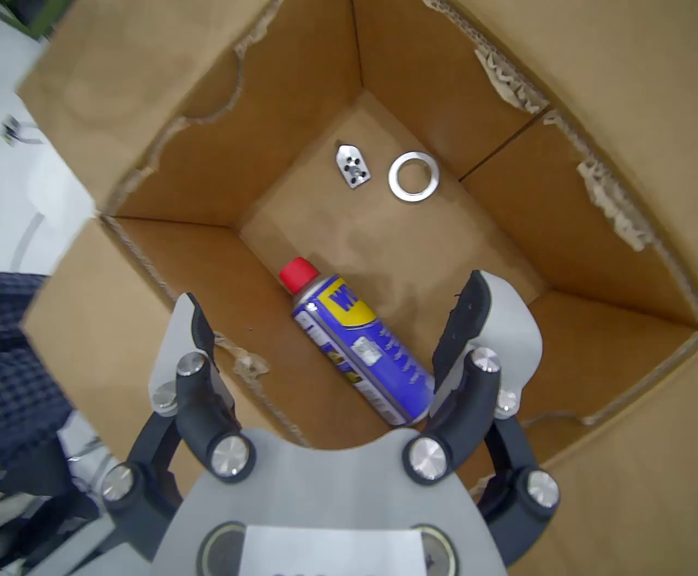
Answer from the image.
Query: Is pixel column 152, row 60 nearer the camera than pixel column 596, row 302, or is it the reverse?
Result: pixel column 152, row 60
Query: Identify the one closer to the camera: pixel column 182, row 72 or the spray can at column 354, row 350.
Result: pixel column 182, row 72
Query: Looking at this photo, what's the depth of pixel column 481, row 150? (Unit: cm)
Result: 19.2
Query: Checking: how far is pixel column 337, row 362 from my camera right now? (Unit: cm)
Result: 24.6
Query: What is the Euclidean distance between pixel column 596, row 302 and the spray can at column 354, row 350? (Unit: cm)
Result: 20.9
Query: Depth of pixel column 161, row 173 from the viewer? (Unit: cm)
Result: 17.7
